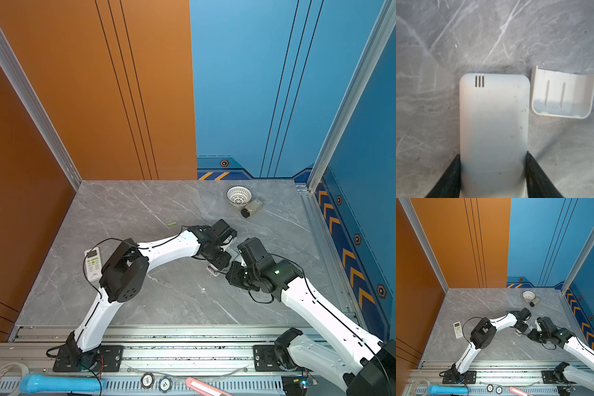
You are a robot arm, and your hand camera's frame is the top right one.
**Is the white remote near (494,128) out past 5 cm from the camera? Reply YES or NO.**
YES.

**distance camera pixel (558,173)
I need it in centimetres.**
11.4

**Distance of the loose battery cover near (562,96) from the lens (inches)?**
4.1

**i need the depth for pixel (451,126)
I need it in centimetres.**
9.4

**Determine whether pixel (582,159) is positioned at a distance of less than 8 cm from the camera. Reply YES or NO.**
NO.

